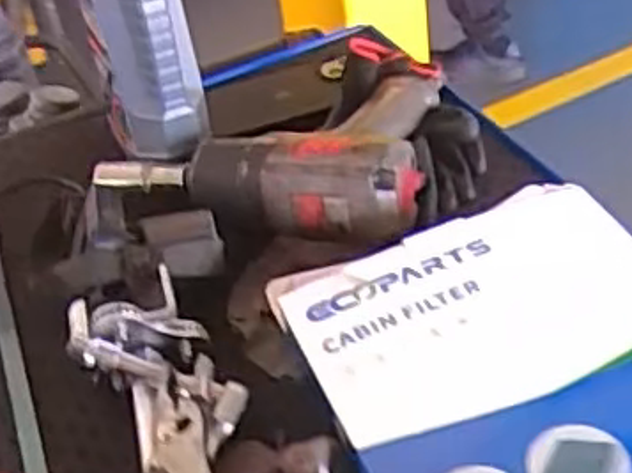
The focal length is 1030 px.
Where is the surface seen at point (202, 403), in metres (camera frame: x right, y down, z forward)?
(-0.061, 0.091, 0.566)

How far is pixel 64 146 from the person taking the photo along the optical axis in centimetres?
86.7

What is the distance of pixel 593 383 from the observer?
1.725 ft

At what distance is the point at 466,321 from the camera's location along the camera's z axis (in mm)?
578

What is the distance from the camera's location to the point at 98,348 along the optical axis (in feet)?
1.958

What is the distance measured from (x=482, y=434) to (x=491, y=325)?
0.078 meters

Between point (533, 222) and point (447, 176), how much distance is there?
14.0 cm

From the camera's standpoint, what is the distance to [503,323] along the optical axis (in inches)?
22.53

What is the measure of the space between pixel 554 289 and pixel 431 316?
0.236ft

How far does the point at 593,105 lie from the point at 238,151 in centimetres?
207.4

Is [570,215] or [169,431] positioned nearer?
[169,431]

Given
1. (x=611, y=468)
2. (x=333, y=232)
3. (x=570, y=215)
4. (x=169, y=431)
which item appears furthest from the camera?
(x=333, y=232)

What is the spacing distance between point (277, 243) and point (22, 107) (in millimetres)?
450

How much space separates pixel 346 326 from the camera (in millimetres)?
587

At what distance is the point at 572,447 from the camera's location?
502 mm

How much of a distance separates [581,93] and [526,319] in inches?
85.64

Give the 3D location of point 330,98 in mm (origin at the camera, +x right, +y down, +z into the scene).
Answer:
(13, -117, 878)

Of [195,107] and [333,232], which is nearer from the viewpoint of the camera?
[333,232]

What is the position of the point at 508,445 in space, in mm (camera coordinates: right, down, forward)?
(96, 104, 509)

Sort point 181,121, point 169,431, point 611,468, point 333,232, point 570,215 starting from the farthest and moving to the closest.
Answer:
point 181,121 > point 333,232 > point 570,215 > point 169,431 > point 611,468

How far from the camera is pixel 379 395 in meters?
0.549

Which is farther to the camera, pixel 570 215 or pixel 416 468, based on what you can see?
pixel 570 215

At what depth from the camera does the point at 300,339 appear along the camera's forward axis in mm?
593
